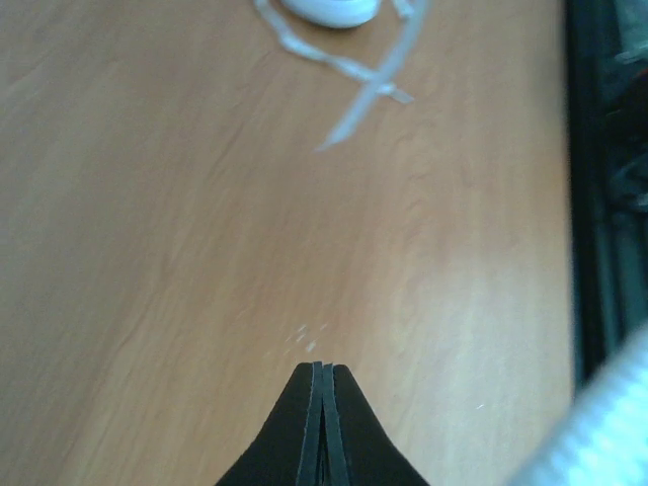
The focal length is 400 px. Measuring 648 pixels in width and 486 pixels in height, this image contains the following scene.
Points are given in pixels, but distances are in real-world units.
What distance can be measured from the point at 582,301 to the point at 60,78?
0.49m

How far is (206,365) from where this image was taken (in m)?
0.27

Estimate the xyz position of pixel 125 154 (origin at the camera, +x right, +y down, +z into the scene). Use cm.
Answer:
(-16.4, -7.6, 33.0)

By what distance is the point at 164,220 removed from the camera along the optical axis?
0.31 m

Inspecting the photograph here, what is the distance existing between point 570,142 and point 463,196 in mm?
141

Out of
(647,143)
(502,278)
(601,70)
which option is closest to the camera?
(502,278)

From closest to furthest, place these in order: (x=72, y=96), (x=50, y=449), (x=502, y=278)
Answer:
(x=50, y=449), (x=502, y=278), (x=72, y=96)

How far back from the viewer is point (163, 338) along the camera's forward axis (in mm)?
276

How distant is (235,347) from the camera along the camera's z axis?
0.28 meters

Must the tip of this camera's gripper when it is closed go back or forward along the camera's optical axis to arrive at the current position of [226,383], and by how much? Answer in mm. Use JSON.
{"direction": "forward", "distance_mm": 174}

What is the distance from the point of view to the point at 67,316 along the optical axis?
276mm

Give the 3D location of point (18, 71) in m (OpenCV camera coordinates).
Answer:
(-0.270, -0.156, 0.351)

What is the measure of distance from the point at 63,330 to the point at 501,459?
12.38 inches

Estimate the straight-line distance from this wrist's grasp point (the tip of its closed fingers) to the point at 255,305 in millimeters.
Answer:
203

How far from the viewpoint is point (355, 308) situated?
0.30m

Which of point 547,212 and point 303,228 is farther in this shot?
point 547,212

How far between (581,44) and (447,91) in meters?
0.18

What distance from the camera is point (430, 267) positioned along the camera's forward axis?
1.045ft

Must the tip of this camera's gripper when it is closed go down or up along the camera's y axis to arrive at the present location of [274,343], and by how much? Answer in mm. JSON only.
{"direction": "down", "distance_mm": 36}

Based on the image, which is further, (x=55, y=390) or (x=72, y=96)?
(x=72, y=96)

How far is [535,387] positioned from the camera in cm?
28.9

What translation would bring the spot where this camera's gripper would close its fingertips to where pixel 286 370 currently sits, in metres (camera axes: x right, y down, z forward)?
(-0.025, 0.053, 0.182)

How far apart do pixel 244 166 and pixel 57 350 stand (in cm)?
19.3

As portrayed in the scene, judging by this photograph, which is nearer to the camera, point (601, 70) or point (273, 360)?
point (273, 360)

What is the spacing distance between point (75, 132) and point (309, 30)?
245mm

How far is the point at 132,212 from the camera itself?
1.020 ft

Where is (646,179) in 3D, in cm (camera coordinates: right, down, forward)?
(30.2, -6.0, 36.2)
